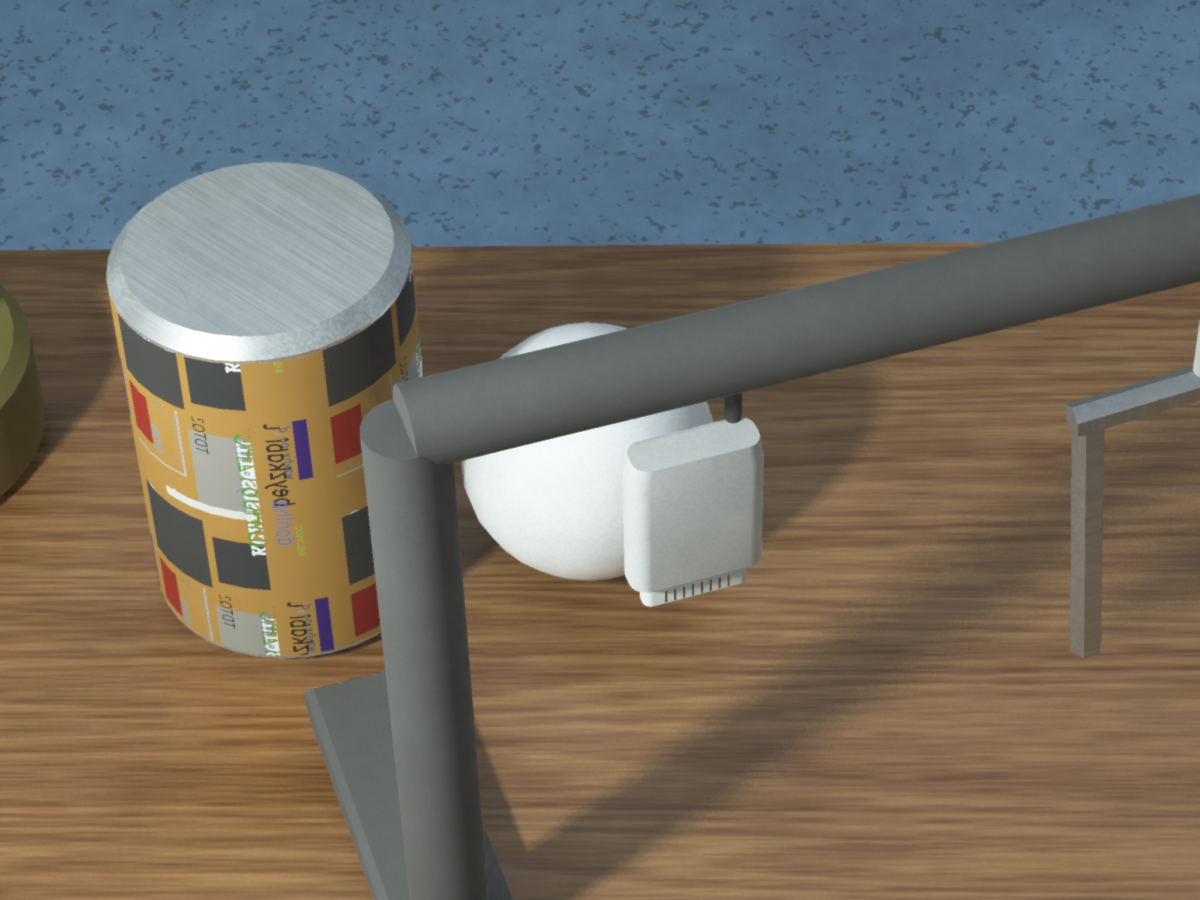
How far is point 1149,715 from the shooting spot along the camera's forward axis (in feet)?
2.613

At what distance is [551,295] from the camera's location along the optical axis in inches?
36.25

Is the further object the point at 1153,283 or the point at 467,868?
the point at 467,868

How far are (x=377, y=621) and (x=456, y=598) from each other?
0.504 ft

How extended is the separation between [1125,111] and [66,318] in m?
1.278

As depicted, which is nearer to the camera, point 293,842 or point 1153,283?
point 1153,283

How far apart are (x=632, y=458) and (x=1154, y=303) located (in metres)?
0.299

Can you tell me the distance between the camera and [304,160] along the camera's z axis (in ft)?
6.780

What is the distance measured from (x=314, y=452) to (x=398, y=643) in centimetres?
10.9

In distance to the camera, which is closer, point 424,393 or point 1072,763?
point 424,393

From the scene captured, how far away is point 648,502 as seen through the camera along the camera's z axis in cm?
66.0

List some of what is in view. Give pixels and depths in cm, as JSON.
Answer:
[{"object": "plug", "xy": [693, 510], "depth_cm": 66.6}]

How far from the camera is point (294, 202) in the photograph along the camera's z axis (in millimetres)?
779

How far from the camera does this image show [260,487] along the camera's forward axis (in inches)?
30.37

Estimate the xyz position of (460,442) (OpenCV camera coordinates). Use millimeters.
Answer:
(-28, -1, 632)

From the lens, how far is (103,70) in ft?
7.035

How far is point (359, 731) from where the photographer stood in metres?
0.784

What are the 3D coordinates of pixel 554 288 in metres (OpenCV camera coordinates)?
(-0.013, -0.047, 0.923)
